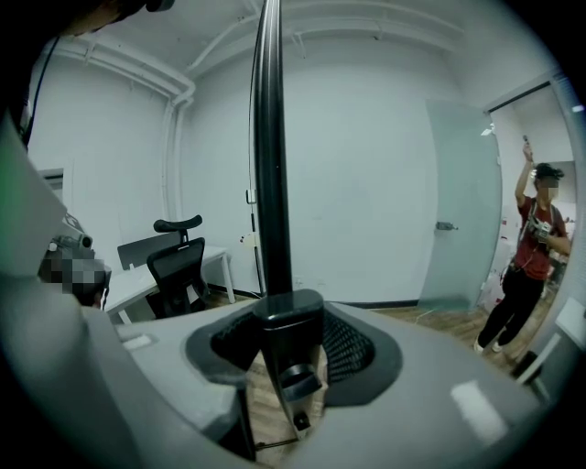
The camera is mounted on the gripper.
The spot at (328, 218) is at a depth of 128cm.
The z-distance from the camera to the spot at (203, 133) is 134cm.
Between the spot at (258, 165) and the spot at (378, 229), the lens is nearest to the spot at (258, 165).
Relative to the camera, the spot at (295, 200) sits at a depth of 130cm.
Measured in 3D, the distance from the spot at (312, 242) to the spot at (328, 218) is 28cm.
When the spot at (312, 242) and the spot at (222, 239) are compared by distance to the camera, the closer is the spot at (312, 242).
